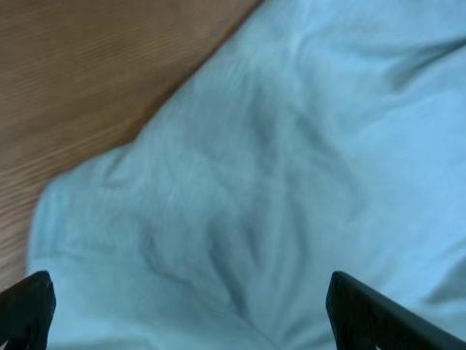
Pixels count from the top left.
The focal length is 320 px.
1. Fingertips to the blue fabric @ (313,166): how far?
roughly 15.9 centimetres
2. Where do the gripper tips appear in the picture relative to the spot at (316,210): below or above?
below
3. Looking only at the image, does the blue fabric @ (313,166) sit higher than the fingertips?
yes
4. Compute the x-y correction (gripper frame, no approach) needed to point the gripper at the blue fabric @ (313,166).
right: 8.5 centimetres, down: 2.0 centimetres
